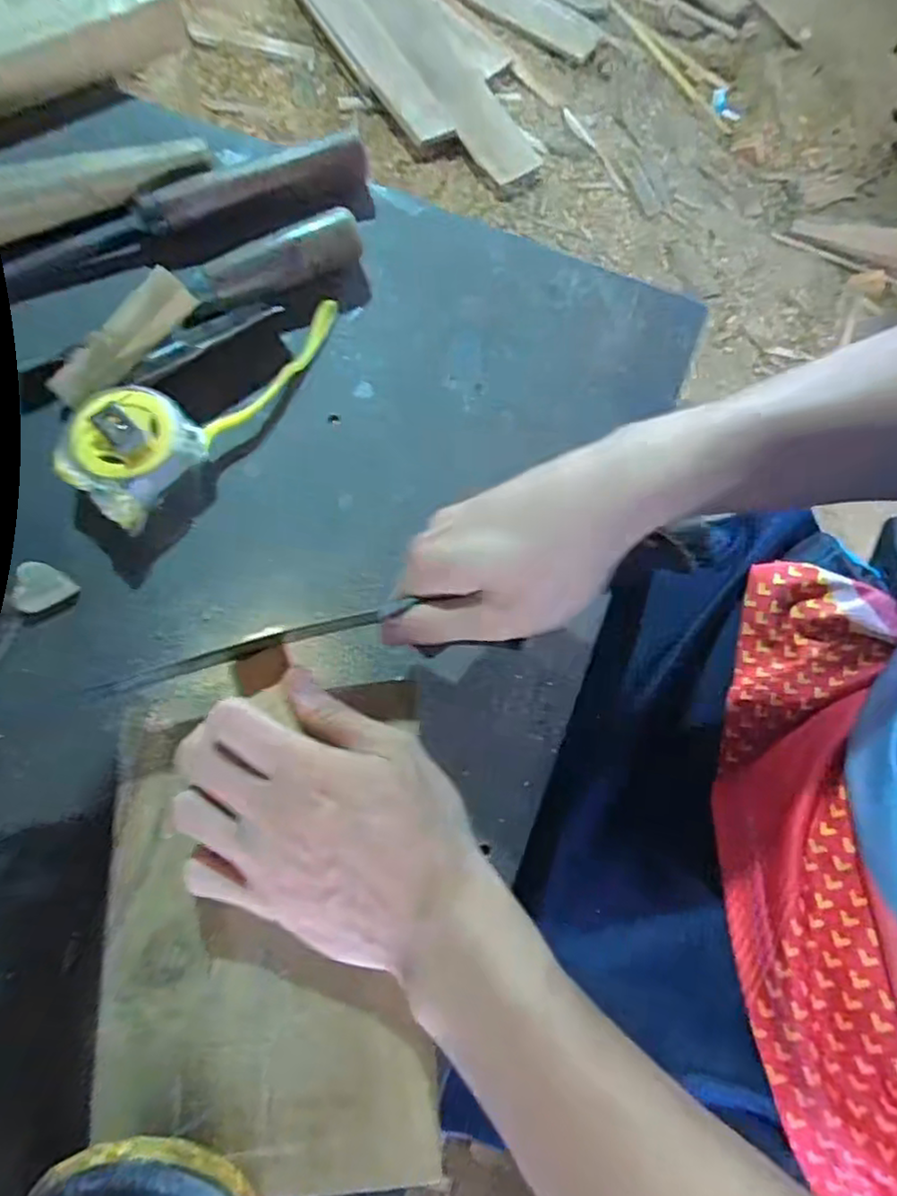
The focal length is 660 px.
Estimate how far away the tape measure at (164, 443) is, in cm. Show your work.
Endpoints: (105, 518), (330, 301)
True span ≈ 18.3 cm
Span in the image = √((330 − 105)² + (518 − 301)²) = 313 px
Depth = focal length × true span ÷ span in the image = 660 × 18.3 ÷ 313 = 38.6 cm
